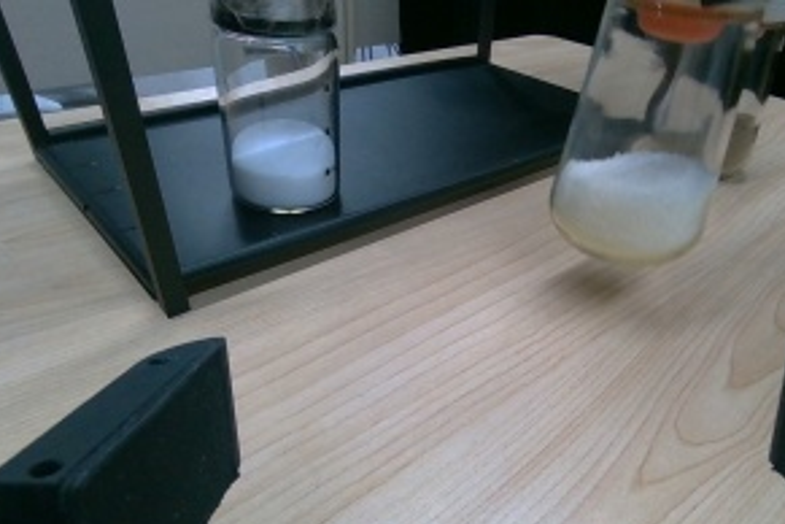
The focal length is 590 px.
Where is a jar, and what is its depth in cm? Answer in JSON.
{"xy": [273, 36], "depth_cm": 26.4}
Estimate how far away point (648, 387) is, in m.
0.235
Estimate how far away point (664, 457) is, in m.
0.206
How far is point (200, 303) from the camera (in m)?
0.257
